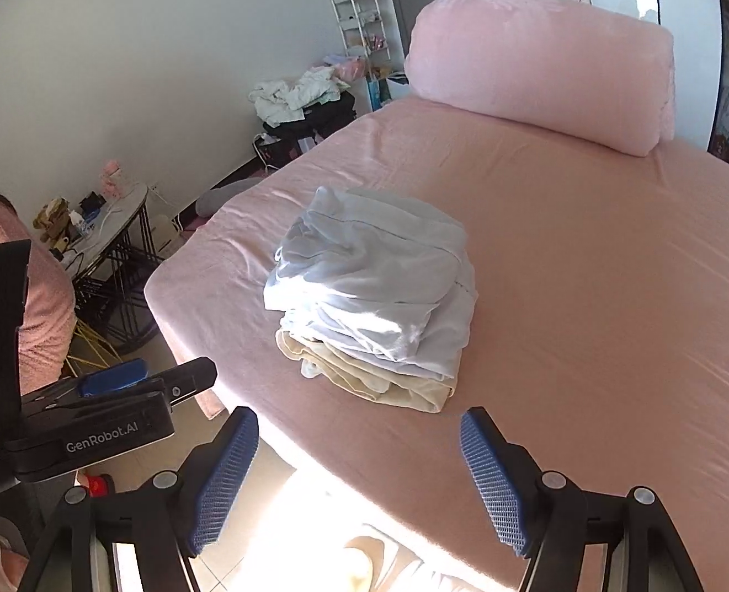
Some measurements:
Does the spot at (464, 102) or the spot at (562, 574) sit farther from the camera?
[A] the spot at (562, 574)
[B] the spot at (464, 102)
B

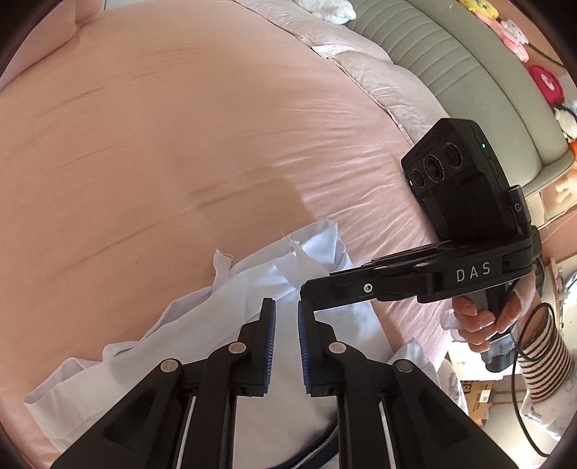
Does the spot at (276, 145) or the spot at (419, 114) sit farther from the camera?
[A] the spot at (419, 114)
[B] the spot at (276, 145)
A

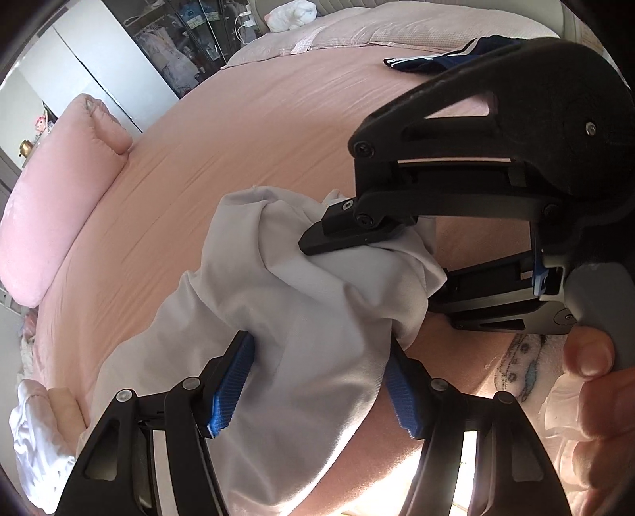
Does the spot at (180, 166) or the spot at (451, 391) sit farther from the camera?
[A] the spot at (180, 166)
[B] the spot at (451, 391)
A

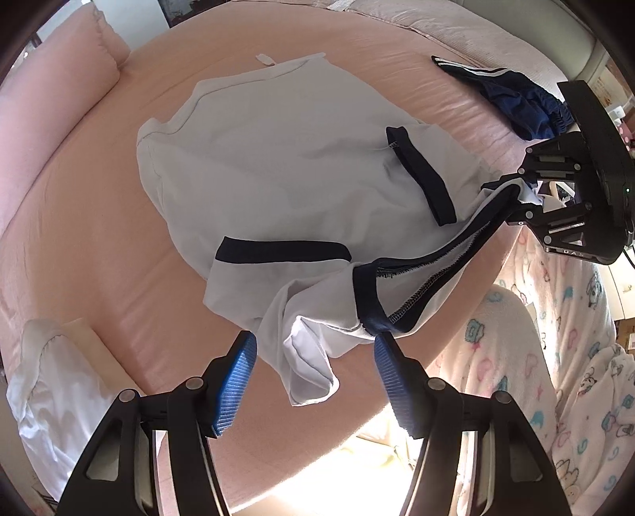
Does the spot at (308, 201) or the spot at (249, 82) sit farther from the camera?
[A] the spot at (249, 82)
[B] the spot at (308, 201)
A

